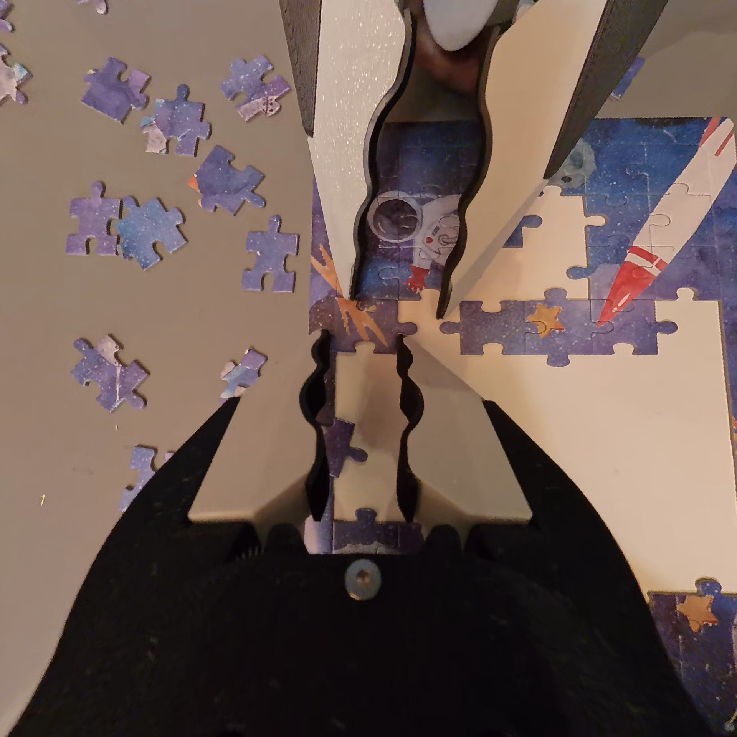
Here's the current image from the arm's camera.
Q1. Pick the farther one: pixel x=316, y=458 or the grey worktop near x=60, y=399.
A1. grey worktop near x=60, y=399

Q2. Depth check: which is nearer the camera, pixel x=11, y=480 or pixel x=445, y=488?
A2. pixel x=445, y=488

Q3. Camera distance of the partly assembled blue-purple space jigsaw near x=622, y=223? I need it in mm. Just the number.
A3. 157

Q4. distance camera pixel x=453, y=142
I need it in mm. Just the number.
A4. 164

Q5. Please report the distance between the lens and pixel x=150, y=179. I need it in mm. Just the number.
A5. 169

